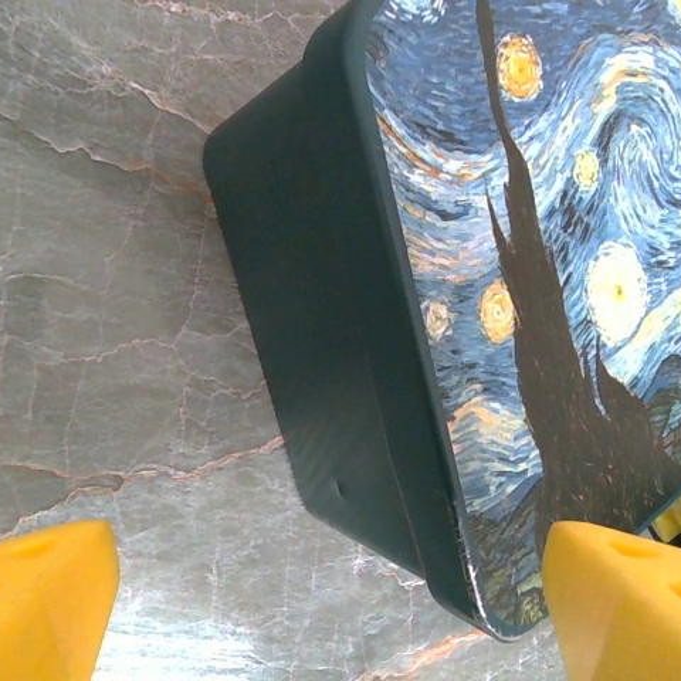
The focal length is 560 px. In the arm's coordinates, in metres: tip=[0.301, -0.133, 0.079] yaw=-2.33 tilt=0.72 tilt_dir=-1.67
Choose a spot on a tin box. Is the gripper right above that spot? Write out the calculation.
Tin box: at (344, 369)
Spot straight below the gripper: (187, 464)
Error right in the image ≈ 0.018 m
Error up in the image ≈ 0.027 m
Image right, in the arm's axes = (cos(yaw), sin(yaw)) = (cos(-2.33), sin(-2.33)) = (-0.688, -0.725)
Image up, in the arm's axes = (-sin(yaw), cos(yaw)) = (0.725, -0.688)
Move = error right · image right + error up · image up = 0.018 · (-0.688, -0.725) + 0.027 · (0.725, -0.688) = (0.007, -0.032) m
Target = tip + move = (0.301, -0.133) + (0.007, -0.032) = (0.308, -0.165) m
Length of the move = √(0.007² + (-0.032)²) = 0.033 m
Lined up (within 0.02 m)? 0.033 ≥ 0.02, so no
